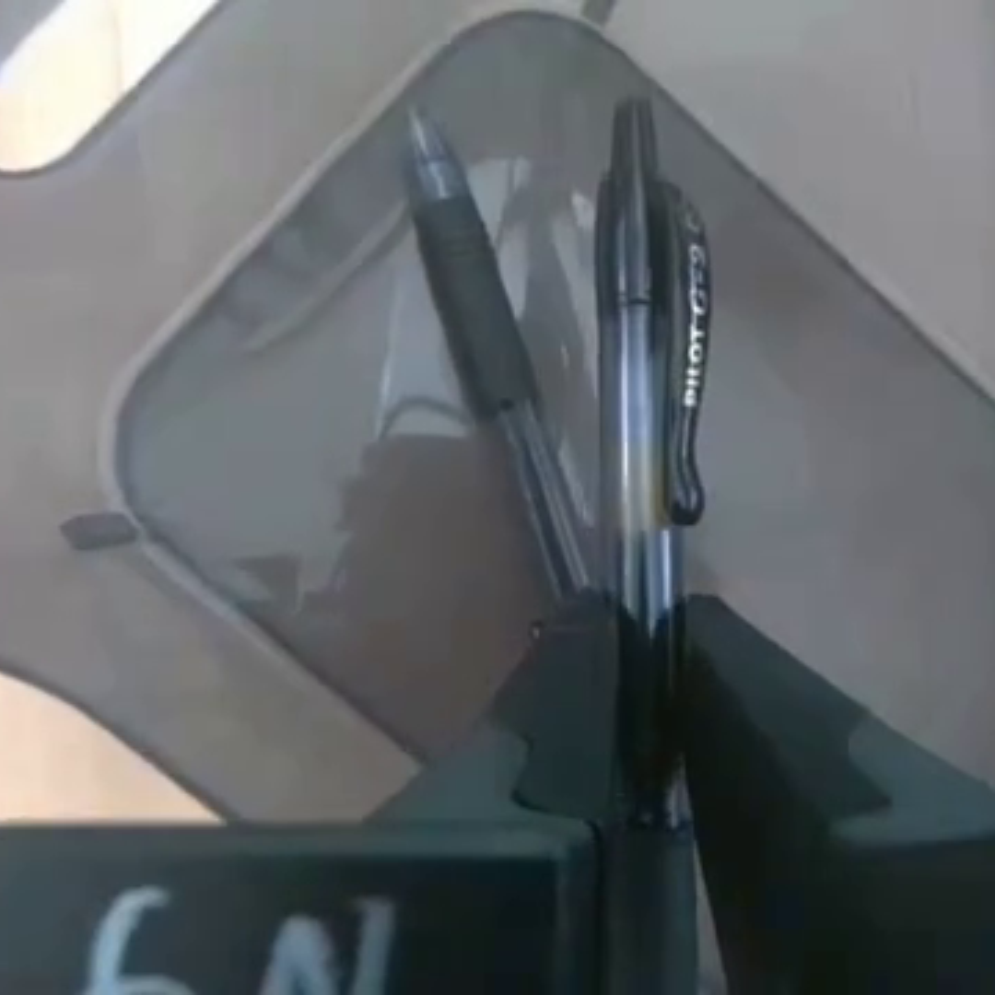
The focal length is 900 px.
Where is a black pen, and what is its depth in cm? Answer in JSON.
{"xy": [493, 360], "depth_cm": 15.8}
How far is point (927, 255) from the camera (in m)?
0.173
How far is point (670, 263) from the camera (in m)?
0.102
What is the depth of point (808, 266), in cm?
16.9
